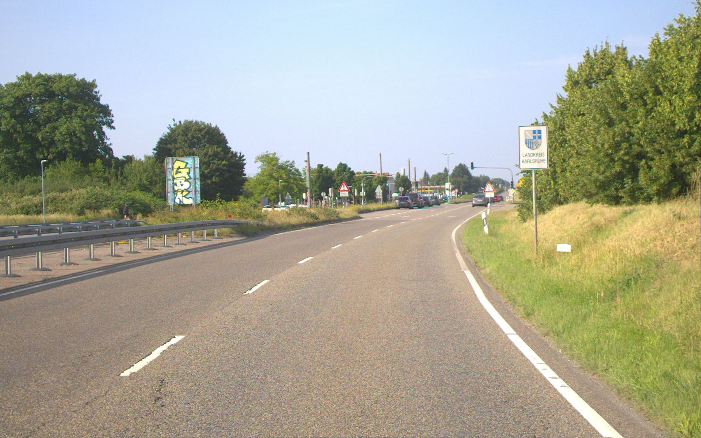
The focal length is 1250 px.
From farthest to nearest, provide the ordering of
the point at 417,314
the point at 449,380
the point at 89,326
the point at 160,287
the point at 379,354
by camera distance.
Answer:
the point at 160,287
the point at 417,314
the point at 89,326
the point at 379,354
the point at 449,380

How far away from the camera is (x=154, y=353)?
39.4ft

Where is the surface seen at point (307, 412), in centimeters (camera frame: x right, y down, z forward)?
(-29, 140, 895)

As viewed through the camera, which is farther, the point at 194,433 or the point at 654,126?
the point at 654,126

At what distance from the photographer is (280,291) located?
19.7 meters

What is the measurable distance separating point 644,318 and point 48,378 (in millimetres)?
6523

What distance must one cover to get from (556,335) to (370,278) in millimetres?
9364

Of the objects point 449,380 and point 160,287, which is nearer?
point 449,380

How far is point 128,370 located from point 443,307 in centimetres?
716

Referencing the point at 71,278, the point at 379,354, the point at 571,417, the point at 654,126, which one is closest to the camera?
the point at 571,417

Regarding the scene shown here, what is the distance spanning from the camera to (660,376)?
9.32 meters

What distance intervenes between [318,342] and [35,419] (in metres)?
4.92

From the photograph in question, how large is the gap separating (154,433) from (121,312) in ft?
27.1

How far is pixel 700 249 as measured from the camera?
634 inches

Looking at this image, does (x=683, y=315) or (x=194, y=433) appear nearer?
(x=194, y=433)

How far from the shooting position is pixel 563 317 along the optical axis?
1422 centimetres

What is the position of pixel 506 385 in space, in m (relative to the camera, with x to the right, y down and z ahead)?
(1.30, 1.40, 10.29)

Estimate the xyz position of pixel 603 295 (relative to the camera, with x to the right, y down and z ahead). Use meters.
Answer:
(3.36, 1.06, 16.47)

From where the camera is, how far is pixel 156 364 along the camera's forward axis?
441 inches

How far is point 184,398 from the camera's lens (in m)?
9.36

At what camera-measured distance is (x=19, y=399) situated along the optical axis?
9270mm

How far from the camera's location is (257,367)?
11157 mm

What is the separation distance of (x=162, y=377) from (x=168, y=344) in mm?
2219
